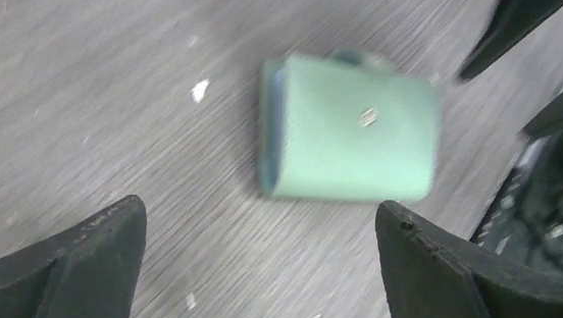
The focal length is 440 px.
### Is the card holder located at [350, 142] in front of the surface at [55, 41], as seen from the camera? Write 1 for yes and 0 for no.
0

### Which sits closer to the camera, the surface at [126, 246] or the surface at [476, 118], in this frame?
The surface at [126, 246] is the nearer one.

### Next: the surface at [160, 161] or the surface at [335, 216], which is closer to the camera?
I'd say the surface at [160, 161].

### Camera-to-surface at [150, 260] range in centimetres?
It's roughly 20.2 cm from the lens.

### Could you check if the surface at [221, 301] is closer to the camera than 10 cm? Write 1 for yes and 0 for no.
0

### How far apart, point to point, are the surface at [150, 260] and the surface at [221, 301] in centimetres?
It comes to 4.1 cm.

